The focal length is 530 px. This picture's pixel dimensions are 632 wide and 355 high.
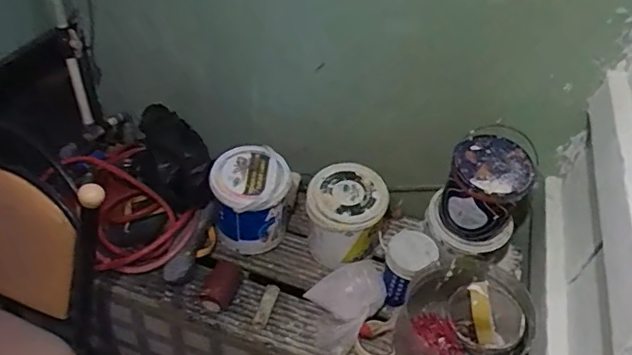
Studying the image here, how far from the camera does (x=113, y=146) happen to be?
4.655 ft

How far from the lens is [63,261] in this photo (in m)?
1.002

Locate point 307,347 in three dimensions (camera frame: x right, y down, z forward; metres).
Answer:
(-0.018, 0.356, 1.113)

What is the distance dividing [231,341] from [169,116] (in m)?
0.554

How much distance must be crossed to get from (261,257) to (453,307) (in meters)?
0.465

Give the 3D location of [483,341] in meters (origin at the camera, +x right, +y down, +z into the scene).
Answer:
(0.318, 0.313, 1.008)

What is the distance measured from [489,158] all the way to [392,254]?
0.940ft

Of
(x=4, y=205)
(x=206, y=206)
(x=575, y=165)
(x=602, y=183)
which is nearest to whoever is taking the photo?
(x=602, y=183)

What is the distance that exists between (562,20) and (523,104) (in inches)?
7.71

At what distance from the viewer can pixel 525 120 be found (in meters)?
1.114

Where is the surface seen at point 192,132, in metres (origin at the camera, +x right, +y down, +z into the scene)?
(-0.297, -0.108, 1.275)

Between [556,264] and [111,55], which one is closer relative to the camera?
[556,264]

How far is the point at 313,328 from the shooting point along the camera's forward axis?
1.146 metres

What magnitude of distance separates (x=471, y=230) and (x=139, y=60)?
791 millimetres

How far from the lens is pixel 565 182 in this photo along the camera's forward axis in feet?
3.707

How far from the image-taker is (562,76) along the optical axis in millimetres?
1024

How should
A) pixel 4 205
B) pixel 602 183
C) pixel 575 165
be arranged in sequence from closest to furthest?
pixel 602 183 < pixel 4 205 < pixel 575 165

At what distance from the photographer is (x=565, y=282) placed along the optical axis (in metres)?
0.944

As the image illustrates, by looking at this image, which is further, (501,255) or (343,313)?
(501,255)

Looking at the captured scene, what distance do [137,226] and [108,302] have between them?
0.182 m

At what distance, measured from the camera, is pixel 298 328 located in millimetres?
1148

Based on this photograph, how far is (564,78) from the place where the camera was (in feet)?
3.358

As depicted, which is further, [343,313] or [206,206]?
[206,206]
